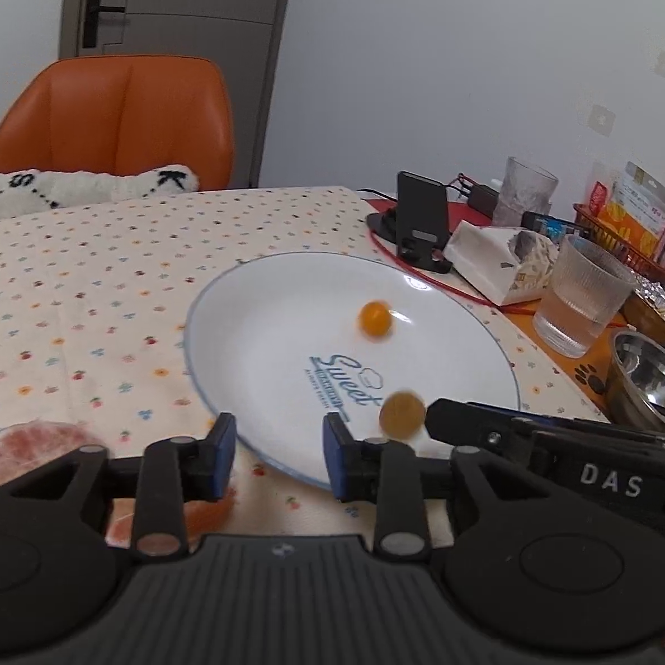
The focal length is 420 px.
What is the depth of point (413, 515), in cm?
6.8
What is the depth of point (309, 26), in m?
1.267
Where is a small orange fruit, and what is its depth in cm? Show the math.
Pixel: (376, 319)
Edges: (375, 300), (375, 339)
Apparent size = 339 − 300 = 39 px
Actual size ≈ 2.8 cm
Depth = focal length × actual size / apparent size = 420 × 2.8 / 39 = 30.2 cm
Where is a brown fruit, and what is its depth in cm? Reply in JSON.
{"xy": [403, 413], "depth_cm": 20.7}
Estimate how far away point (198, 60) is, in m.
0.640
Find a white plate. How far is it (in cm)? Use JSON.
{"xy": [263, 342], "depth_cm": 27.2}
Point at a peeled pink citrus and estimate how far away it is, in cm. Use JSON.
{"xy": [34, 448], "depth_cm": 16.9}
